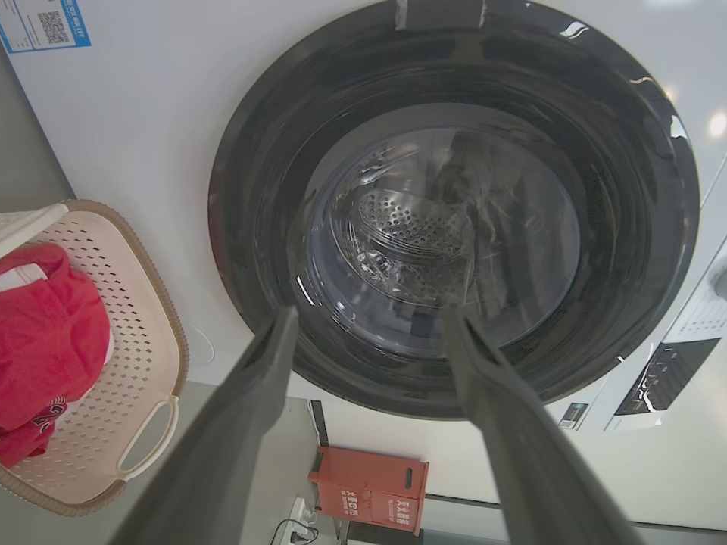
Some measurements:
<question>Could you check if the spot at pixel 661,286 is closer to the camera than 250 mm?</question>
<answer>No</answer>
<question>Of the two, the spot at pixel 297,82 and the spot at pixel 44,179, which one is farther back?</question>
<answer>The spot at pixel 44,179</answer>
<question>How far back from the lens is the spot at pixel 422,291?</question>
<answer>Roughly 486 mm</answer>
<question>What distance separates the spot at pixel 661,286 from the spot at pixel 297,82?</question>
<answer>Roughly 393 mm</answer>
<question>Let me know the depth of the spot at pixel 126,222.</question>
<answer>Roughly 460 mm</answer>
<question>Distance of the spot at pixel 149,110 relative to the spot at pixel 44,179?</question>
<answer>Roughly 205 mm</answer>
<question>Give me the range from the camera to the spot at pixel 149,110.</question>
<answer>Roughly 381 mm</answer>
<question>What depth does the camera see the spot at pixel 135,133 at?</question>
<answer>Roughly 398 mm</answer>
